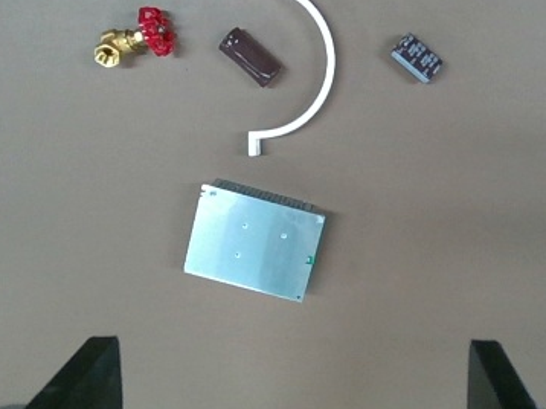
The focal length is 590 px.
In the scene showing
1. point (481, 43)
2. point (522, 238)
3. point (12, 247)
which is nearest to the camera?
point (481, 43)

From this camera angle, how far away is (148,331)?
0.706 m

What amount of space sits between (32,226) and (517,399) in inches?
25.68

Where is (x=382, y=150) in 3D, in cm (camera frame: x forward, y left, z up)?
(62.1, -11.7, 5.8)

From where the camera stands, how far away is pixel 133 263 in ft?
2.255

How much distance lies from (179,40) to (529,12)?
36.4 cm

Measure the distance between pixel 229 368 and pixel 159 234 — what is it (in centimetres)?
17.6

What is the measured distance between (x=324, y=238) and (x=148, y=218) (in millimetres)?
194

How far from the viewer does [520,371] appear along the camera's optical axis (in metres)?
0.666

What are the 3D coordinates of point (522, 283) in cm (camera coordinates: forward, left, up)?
(63.9, -27.6, -8.7)

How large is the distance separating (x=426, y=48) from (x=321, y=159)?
0.526 feet

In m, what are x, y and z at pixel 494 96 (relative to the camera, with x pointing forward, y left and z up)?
(0.591, -0.232, 0.112)

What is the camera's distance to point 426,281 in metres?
0.652

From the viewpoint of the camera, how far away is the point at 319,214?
0.609m

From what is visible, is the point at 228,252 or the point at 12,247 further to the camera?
the point at 12,247

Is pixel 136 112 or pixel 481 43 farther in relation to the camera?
pixel 136 112

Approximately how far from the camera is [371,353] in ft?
2.235

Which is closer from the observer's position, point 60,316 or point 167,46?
point 167,46

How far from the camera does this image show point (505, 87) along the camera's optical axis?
1.927ft

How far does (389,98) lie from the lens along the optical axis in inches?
23.82

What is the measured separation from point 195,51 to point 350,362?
0.386 m

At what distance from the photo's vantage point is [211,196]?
61.7cm

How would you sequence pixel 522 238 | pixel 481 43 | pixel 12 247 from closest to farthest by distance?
pixel 481 43 < pixel 522 238 < pixel 12 247
